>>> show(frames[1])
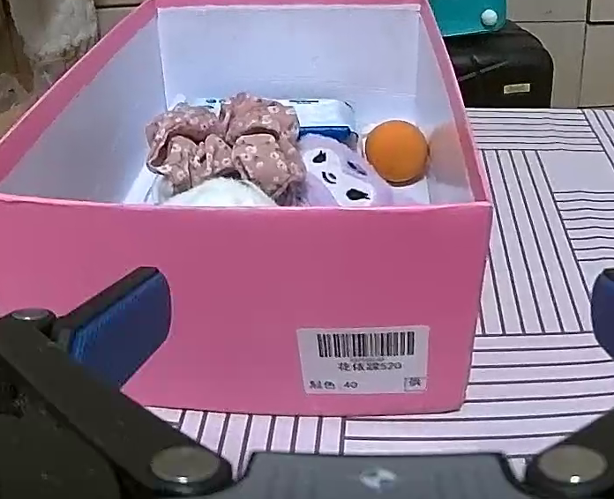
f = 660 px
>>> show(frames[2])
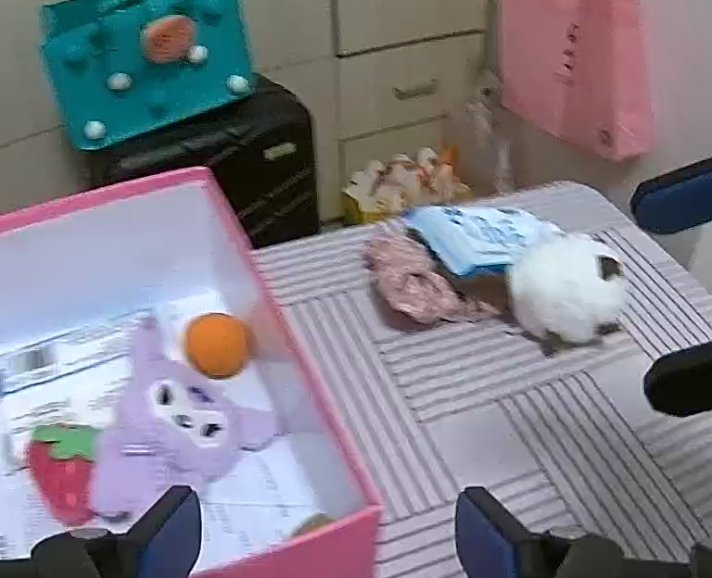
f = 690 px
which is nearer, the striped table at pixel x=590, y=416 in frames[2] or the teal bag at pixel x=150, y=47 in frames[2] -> The striped table.
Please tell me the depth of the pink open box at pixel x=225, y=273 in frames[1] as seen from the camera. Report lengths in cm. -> 24 cm.
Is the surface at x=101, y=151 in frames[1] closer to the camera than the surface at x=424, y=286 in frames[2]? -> Yes.
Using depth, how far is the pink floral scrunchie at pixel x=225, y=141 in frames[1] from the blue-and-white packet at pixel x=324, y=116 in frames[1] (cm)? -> 11 cm.
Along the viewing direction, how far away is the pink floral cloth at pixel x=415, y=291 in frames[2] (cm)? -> 47 cm.
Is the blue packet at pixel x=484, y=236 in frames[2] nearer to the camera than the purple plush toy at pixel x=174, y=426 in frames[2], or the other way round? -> The purple plush toy.
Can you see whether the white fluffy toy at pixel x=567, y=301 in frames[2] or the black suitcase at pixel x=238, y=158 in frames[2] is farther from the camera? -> The black suitcase.
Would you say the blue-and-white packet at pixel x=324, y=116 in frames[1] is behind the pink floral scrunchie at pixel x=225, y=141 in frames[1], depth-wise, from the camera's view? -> Yes.
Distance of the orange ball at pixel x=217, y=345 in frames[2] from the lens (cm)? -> 44 cm.
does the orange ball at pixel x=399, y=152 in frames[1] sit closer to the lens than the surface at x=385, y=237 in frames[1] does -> No.
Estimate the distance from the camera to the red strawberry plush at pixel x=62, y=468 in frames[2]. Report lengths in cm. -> 35 cm.
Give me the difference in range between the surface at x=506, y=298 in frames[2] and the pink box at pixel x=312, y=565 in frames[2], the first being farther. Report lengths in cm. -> 23 cm.
